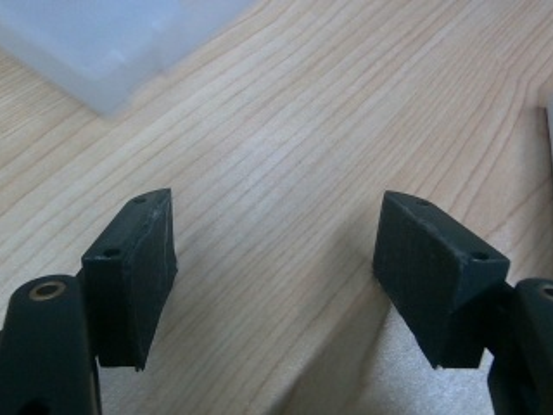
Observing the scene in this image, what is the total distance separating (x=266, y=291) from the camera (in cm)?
10.5

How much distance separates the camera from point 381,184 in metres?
0.125

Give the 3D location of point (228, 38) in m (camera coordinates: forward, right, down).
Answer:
(0.153, -0.020, -0.069)

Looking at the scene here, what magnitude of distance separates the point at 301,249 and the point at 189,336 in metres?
0.040

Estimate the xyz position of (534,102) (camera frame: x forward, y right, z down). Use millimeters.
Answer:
(148, 95, -39)

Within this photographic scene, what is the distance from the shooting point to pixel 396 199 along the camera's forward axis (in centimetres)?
9.0

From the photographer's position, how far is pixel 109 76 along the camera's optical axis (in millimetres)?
138

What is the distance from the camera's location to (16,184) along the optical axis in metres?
0.114

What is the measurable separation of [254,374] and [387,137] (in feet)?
0.293

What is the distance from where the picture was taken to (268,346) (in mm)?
98

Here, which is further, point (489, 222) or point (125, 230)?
point (489, 222)

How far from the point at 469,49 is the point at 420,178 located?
0.072 m

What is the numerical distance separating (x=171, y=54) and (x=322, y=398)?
0.131 meters

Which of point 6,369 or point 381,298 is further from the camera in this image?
point 381,298

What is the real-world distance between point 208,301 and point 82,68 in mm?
106

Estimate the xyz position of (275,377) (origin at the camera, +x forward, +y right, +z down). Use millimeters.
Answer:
(95, 0, 43)

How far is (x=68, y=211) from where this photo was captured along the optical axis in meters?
0.111

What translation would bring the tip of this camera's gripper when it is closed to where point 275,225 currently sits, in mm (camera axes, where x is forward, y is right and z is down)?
(1, 1, -2)

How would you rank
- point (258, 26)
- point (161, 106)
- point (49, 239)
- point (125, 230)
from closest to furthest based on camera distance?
point (125, 230) < point (49, 239) < point (161, 106) < point (258, 26)

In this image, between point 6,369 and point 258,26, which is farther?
point 258,26

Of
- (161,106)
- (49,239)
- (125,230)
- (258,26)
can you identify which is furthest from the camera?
(258,26)

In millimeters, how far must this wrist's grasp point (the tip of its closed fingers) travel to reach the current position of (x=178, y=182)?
35

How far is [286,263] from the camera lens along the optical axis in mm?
109

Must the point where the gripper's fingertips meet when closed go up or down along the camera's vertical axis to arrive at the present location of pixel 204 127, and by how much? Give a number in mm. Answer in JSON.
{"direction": "up", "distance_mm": 36}

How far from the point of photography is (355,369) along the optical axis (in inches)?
3.84

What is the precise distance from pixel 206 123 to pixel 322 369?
87 mm

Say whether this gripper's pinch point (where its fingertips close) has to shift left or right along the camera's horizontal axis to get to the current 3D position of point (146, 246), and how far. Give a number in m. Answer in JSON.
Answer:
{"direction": "left", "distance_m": 0.024}
